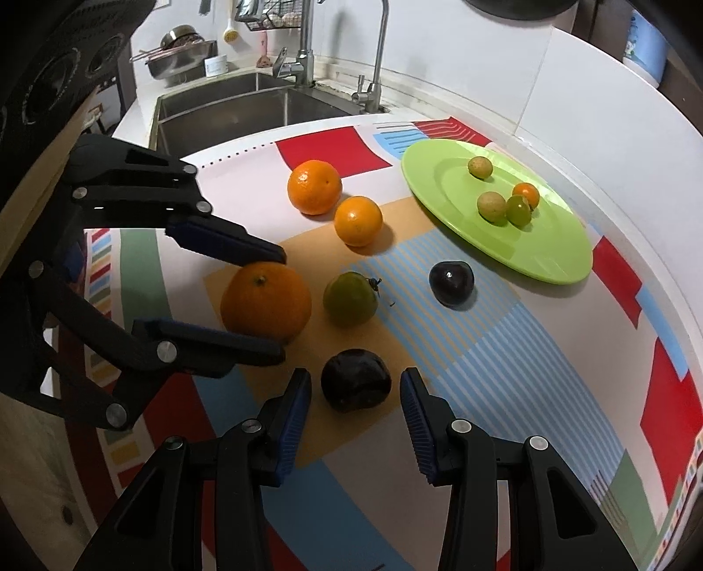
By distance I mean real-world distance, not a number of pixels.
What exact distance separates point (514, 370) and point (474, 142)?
316 mm

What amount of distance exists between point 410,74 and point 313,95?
0.21 m

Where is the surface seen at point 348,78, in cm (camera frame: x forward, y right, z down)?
(46.5, -1.6, -51.4)

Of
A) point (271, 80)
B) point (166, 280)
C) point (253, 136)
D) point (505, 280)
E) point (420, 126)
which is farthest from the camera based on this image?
point (271, 80)

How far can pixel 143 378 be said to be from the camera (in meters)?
0.06

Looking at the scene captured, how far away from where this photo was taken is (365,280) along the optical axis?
0.14 m

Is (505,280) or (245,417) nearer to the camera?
(245,417)

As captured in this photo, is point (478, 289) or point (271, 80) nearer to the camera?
point (478, 289)

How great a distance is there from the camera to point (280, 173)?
0.22 meters

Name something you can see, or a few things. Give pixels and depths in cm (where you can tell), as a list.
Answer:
- steel sink [229,106]: 44.3 cm
- green plate [549,264]: 17.6 cm
- cloth [549,352]: 14.9 cm
- dark plum [356,380]: 10.6 cm
- tap [378,67]

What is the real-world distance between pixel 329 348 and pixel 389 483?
0.245 ft

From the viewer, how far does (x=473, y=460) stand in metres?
0.06

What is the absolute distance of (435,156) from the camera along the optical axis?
9.64 inches

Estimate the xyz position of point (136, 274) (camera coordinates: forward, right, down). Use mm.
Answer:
(148, -159, -20)

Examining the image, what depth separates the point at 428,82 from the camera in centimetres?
34.5

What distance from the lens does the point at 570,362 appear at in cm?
14.6

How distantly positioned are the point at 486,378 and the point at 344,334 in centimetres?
8.4

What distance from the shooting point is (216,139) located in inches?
18.87
